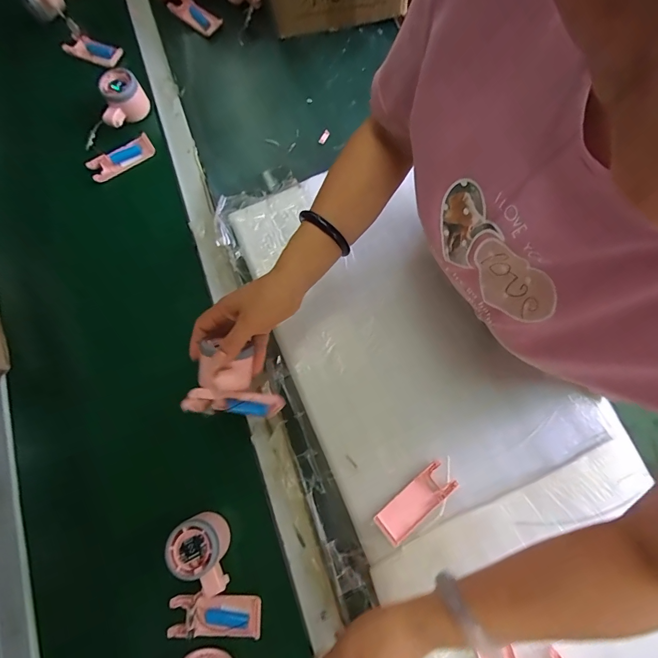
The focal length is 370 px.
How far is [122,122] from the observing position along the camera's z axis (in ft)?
1.951

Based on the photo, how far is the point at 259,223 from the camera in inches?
21.35

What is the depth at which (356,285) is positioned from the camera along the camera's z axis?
1.683 ft

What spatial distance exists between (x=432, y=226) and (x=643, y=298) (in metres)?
0.177

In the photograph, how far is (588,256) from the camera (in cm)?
23.1

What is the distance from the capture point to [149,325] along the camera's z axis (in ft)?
2.880

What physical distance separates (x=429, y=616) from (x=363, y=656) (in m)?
0.064

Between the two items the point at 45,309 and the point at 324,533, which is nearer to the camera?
the point at 324,533

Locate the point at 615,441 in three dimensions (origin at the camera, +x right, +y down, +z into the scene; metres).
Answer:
(0.351, 0.137, 0.455)

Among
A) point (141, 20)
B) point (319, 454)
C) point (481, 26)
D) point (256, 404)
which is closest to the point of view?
point (481, 26)

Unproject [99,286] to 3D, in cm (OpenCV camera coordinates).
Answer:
(-46.2, -8.6, 74.9)

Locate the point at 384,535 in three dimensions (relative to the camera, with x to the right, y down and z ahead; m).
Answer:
(0.065, 0.243, 0.437)

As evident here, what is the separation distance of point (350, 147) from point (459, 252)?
0.179 m

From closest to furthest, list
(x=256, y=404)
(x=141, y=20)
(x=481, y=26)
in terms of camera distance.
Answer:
(x=481, y=26), (x=256, y=404), (x=141, y=20)

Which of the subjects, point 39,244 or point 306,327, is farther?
point 39,244

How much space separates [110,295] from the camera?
0.776 metres

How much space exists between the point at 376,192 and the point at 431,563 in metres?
0.423

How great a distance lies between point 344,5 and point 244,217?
0.409m

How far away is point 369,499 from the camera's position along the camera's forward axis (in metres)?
0.452

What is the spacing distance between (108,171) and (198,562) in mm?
575

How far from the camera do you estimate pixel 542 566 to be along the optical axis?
31.5cm

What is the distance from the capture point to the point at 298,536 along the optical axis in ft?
1.465
